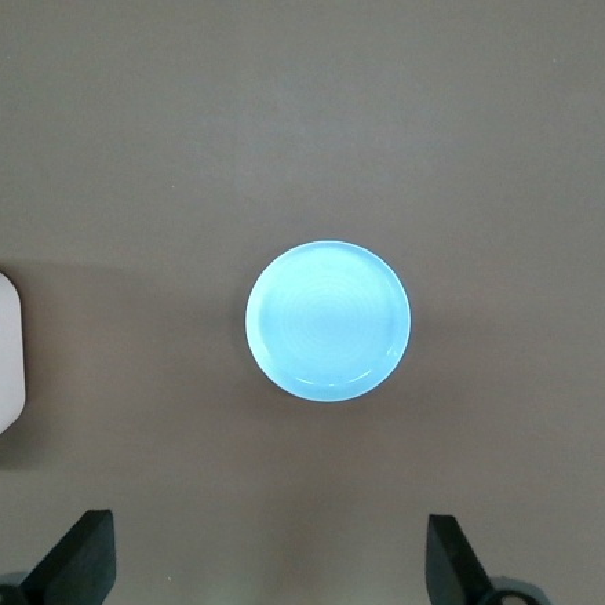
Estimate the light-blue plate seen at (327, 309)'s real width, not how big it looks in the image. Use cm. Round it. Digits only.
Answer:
19
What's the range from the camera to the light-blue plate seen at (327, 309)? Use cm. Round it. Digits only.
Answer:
61
